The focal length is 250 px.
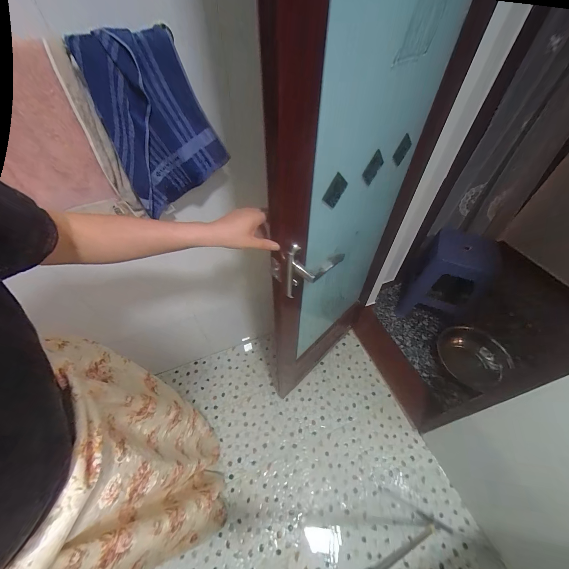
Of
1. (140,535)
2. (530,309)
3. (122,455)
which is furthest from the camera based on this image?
(530,309)

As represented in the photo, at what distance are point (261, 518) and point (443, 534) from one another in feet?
2.32

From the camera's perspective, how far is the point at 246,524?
100.8cm

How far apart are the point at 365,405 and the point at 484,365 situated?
675 millimetres

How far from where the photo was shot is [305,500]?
104.9 cm

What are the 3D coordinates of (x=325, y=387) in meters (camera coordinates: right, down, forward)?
(0.212, 0.539, 1.326)

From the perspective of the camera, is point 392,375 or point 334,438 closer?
point 334,438

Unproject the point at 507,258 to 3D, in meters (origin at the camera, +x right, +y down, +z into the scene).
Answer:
(1.408, -0.167, 1.598)

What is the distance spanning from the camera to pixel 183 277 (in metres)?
0.92

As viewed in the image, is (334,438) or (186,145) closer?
(186,145)

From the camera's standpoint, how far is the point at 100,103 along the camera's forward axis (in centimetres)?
47.0

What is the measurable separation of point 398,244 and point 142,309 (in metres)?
1.33

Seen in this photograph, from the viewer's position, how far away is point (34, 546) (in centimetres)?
29.1

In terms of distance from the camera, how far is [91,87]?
1.491ft

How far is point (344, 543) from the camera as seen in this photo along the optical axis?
3.178 ft

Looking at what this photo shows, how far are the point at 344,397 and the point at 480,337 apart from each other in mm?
834

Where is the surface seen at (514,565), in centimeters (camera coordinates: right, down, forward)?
(82.3, 100.7, 90.9)

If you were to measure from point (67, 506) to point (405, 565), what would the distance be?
3.966 ft

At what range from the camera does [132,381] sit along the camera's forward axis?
633mm

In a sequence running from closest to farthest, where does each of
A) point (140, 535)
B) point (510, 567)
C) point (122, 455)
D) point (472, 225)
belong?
point (122, 455), point (140, 535), point (510, 567), point (472, 225)

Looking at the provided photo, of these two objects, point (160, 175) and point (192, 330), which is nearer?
point (160, 175)

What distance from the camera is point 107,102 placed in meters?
0.47

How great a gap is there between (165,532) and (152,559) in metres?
0.06
